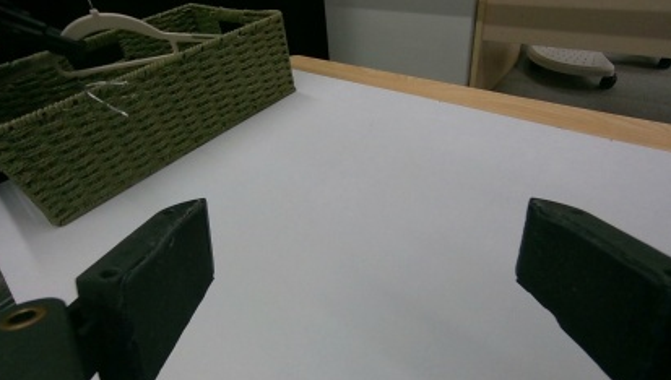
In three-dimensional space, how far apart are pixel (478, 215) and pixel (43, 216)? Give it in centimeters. Around 48.2 cm
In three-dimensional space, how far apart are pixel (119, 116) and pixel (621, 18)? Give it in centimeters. Around 141.0 cm
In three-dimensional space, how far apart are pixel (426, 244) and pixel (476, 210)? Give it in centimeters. Around 6.3 cm
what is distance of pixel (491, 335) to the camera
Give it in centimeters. Around 23.6 cm
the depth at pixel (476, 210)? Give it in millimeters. Around 324 mm
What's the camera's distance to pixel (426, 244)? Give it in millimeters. Around 303 mm
